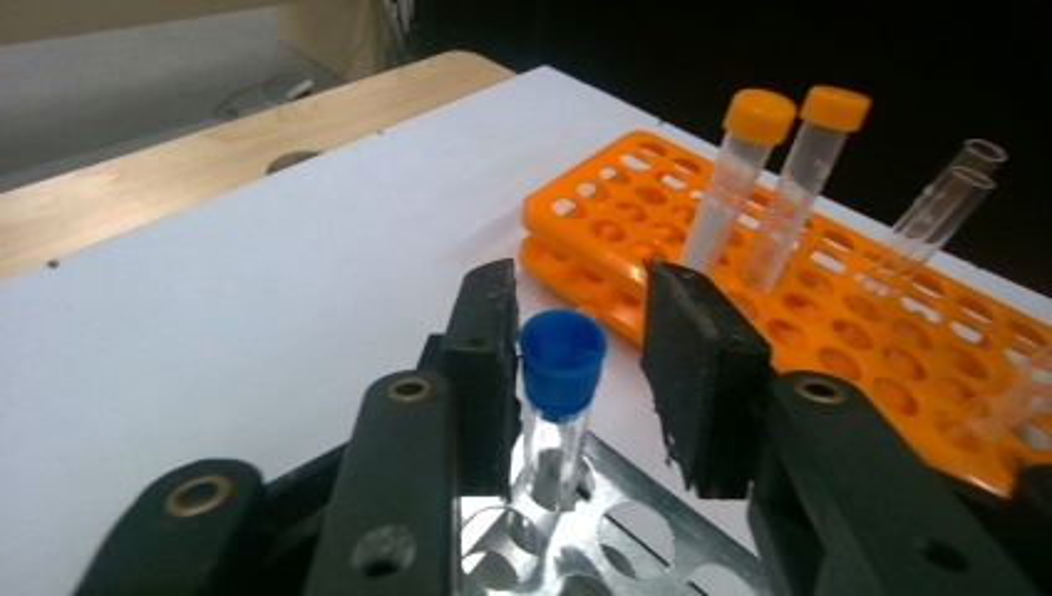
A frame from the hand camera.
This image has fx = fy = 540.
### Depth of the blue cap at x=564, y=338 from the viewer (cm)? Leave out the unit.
9.1

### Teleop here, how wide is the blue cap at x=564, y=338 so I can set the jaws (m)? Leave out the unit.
0.012

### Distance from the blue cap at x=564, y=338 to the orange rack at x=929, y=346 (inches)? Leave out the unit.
8.7

